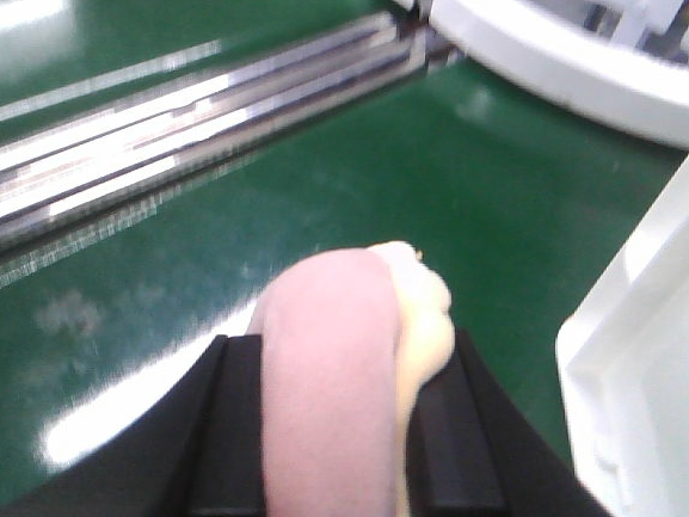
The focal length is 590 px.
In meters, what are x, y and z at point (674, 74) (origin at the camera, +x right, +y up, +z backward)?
(0.226, 0.126, -0.402)

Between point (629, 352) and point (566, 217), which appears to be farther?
point (566, 217)

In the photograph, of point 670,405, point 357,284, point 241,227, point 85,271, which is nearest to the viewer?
point 357,284

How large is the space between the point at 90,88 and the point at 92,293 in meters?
0.177

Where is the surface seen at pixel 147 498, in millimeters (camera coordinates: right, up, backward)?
(-21, -26, -65)

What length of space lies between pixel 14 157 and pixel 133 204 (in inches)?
3.50

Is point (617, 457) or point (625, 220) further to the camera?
point (625, 220)

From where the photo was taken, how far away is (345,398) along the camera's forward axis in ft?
0.309

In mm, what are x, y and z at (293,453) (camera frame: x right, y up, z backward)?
(-8, -29, -89)

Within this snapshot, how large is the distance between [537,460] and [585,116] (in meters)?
0.411

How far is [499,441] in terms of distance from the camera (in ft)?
0.274

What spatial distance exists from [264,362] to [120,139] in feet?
1.103

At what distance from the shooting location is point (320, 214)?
1.199ft

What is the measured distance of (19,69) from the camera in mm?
423

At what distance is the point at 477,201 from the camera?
0.383 m

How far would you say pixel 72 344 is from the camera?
11.91 inches

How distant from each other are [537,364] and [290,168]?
0.631 ft

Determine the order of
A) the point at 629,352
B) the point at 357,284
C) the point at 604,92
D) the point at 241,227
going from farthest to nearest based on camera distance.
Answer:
the point at 604,92
the point at 241,227
the point at 629,352
the point at 357,284

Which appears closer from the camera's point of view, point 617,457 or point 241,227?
point 617,457

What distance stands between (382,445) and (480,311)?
25.2cm

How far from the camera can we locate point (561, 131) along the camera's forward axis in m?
0.426

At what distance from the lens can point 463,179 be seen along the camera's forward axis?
0.393 metres

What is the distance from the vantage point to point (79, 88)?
1.366ft
